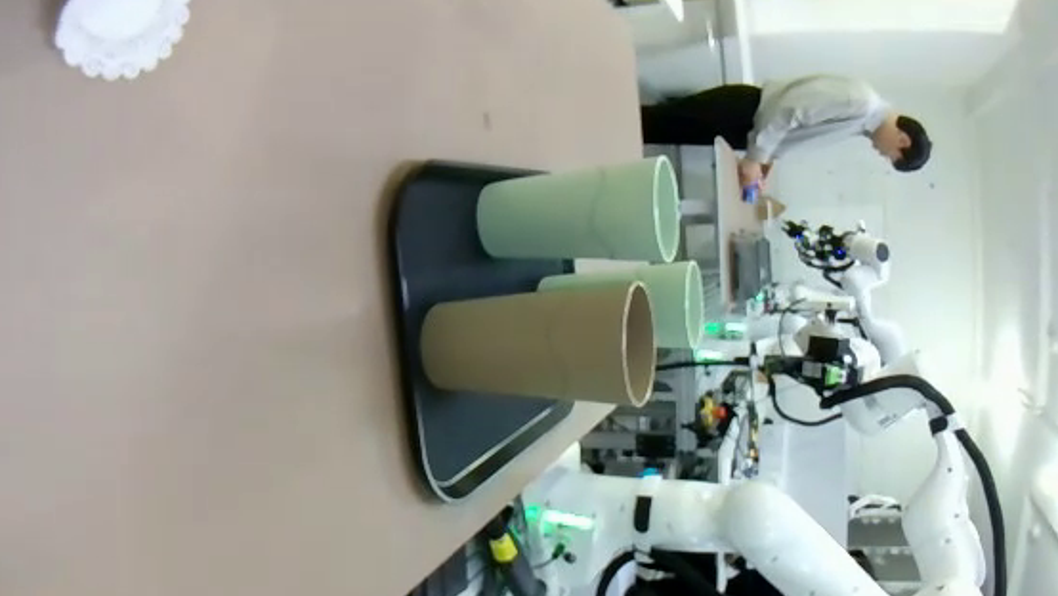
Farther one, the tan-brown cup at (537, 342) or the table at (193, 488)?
tan-brown cup
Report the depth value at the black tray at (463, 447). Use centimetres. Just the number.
56.8
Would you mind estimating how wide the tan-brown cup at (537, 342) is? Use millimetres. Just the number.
73
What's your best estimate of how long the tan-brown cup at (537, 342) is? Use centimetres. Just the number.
17.2
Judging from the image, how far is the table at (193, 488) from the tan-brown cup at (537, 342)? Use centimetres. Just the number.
23.9
